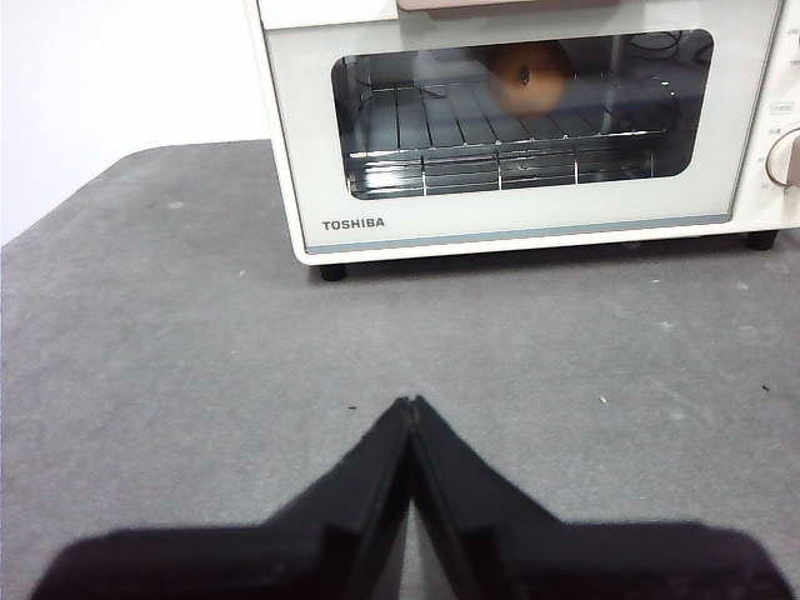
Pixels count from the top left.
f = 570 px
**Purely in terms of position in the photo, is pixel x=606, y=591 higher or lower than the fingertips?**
Lower

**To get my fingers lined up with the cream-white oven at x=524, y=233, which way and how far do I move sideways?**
Right: 7.8cm

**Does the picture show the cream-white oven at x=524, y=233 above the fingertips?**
Yes

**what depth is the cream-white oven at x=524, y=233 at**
~39.0cm

